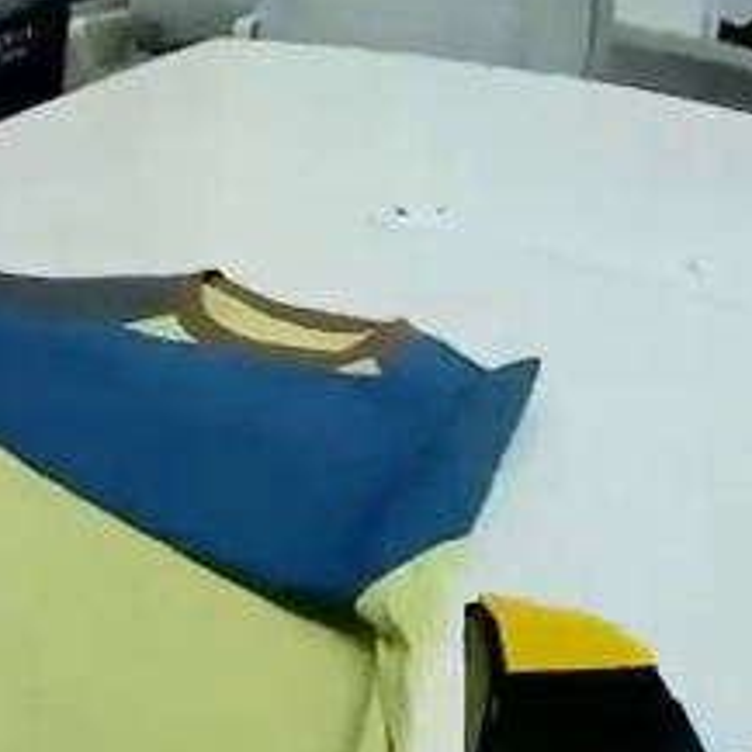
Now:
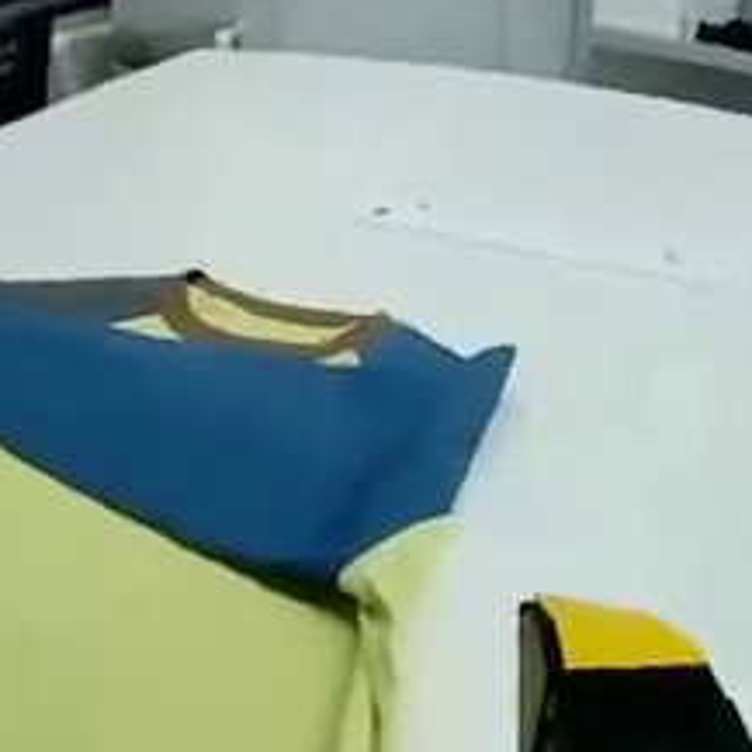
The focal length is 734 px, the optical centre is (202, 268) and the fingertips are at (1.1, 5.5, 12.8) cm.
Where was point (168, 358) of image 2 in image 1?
[182, 362]
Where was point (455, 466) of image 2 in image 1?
[476, 484]
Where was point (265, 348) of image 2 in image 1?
[282, 354]
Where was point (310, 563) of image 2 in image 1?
[327, 586]
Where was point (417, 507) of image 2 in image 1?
[436, 528]
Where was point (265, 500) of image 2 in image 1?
[280, 517]
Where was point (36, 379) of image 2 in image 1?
[47, 382]
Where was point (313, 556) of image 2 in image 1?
[330, 578]
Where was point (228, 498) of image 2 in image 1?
[242, 514]
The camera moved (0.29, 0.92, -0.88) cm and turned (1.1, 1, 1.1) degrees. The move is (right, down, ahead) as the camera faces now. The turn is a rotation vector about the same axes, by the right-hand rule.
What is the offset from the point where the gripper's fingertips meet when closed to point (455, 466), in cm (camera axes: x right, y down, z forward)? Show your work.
Same point in image 1: (476, 484)
Lens distortion: too large to triangulate
Estimated depth: about 28.3 cm
Right of the camera: about 10.5 cm
Down from the camera: about 8.2 cm
From the fingertips = (right, down, depth) - fingertips = (10.5, 8.2, 28.3) - (1.1, 5.5, 12.8) = (9.4, 2.7, 15.5) cm
Between the fingers? no
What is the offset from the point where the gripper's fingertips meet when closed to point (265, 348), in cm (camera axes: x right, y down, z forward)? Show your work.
Same point in image 1: (282, 354)
Lens distortion: small
Corrected for the turn = (282, 354) rotated by (-1.1, -1, -1.1) degrees = (271, 367)
Shift in y = 367 - 348 = 19 px
Pixels from centre = 367 - 268 = 99 px
Depth = (focal length * move down - pixels from centre * move ahead) / shift = (734 * 0.92 - 99 * (-0.88)) / 19 = (675.28 - (-87.12)) / 19 = 762.4 / 19 = 40.1 cm
Right of the camera = (x - centre x) * depth / focal length = (265 - 202) * 40.1 / 734 = 3.4 cm
Down from the camera = (y - centre y) * depth / focal length = (348 - 268) * 40.1 / 734 = 4.4 cm
From the fingertips = (right, down, depth) - fingertips = (3.4, 4.4, 40.1) - (1.1, 5.5, 12.8) = (2.3, -1.1, 27.3) cm
Between the fingers? no
